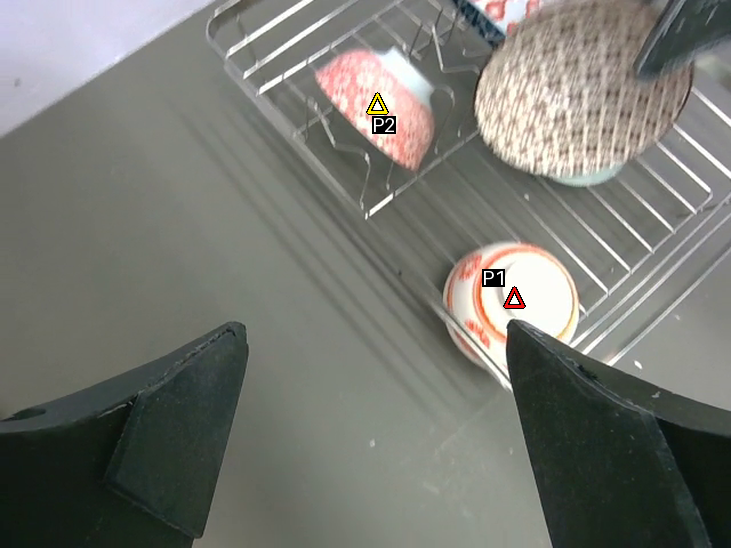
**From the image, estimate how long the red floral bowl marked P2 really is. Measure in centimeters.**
9.7 cm

